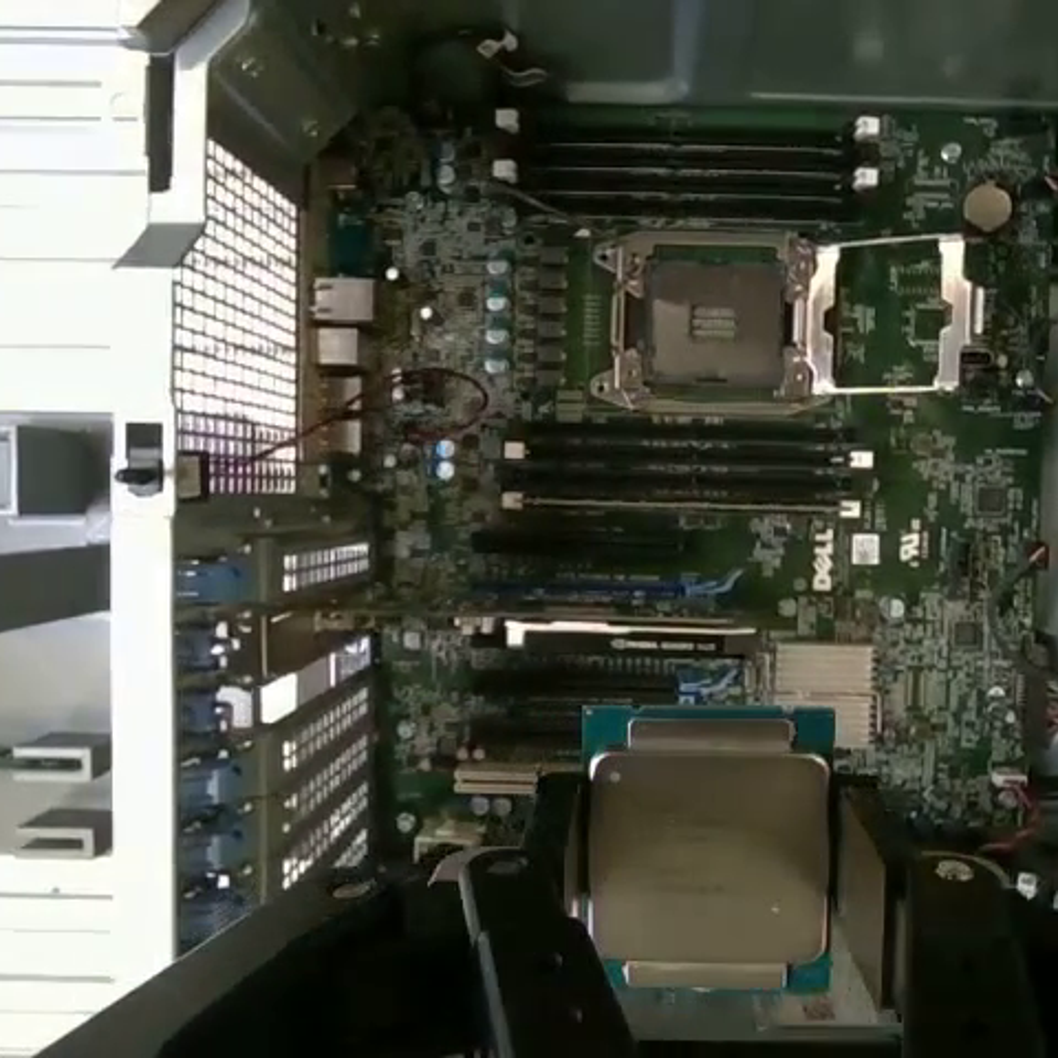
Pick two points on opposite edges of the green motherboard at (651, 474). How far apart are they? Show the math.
True span ≈ 28.8 cm
Opposite edges: (368, 485), (1039, 461)
Span in pixels = √((1039 - 368)² + (485 - 461)²) = 671 px
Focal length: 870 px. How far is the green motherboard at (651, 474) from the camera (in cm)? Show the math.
Depth = focal length · true span / span in pixels = 870 · 28.8 / 671 = 37.3 cm
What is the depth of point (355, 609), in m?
0.322
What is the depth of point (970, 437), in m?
0.372
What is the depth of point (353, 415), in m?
0.358
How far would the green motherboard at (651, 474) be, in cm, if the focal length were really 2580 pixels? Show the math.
Depth = focal length · true span / span in pixels = 2580 · 28.8 / 671 = 110.7 cm
